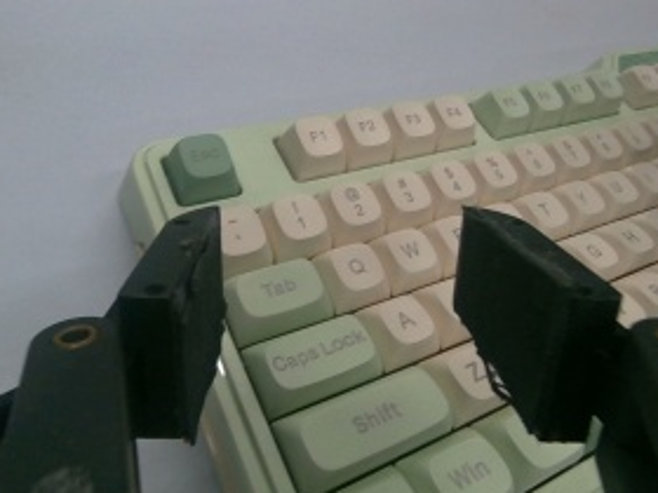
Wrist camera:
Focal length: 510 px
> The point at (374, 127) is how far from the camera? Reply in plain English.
From the viewpoint of this photo, the point at (374, 127) is 0.17m away.
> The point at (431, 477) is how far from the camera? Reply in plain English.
From the viewpoint of this photo, the point at (431, 477) is 0.11m away.
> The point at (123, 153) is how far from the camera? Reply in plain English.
From the viewpoint of this photo, the point at (123, 153) is 0.19m away.
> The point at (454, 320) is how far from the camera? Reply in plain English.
From the viewpoint of this photo, the point at (454, 320) is 0.14m away.
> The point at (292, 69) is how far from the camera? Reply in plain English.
From the viewpoint of this photo, the point at (292, 69) is 0.25m away.
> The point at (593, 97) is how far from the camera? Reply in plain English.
From the viewpoint of this photo, the point at (593, 97) is 0.22m away.
